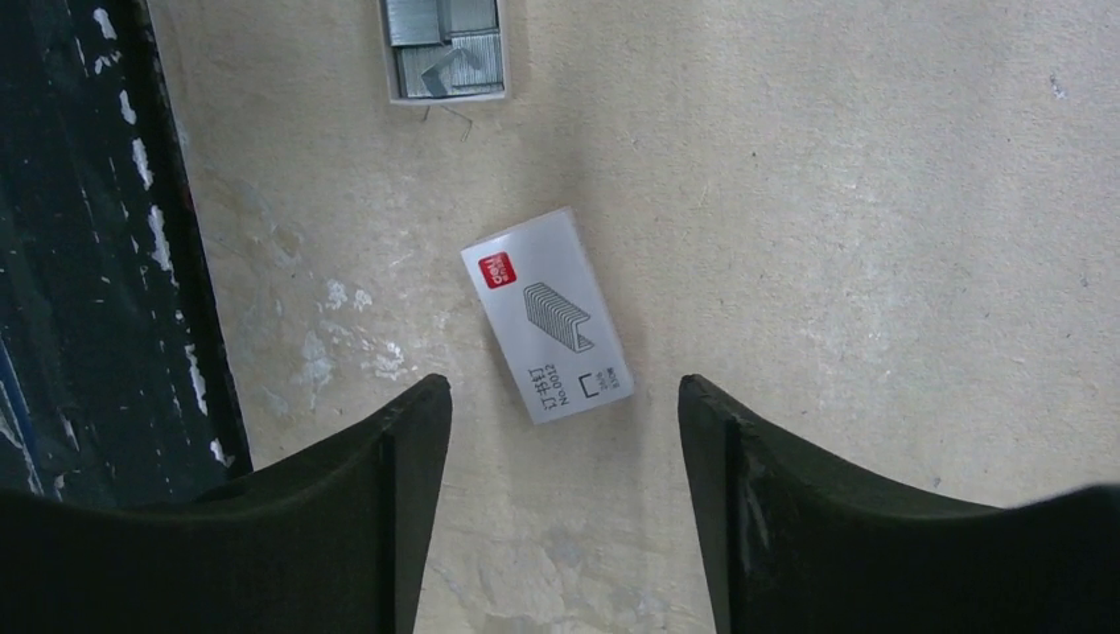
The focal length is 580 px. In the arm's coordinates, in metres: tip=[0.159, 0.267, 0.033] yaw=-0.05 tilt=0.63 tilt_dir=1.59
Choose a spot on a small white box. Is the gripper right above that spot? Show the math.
Small white box: at (530, 271)
Spot straight below the gripper: (566, 372)
Gap right in the image ≈ -0.008 m
Gap up in the image ≈ 0.028 m
Image right, in the arm's axes = (cos(yaw), sin(yaw)) = (cos(-0.05), sin(-0.05)) = (0.999, -0.050)
Image up, in the arm's axes = (-sin(yaw), cos(yaw)) = (0.050, 0.999)
Move = gap right × image right + gap up × image up = -0.008 × (0.999, -0.050) + 0.028 × (0.050, 0.999) = (-0.007, 0.028) m
Goal = tip + move = (0.159, 0.267) + (-0.007, 0.028) = (0.152, 0.295) m
Distance to move = √((-0.007)² + 0.028²) = 0.029 m
Lined up (within 0.02 m)? 0.029 ≥ 0.02, so no
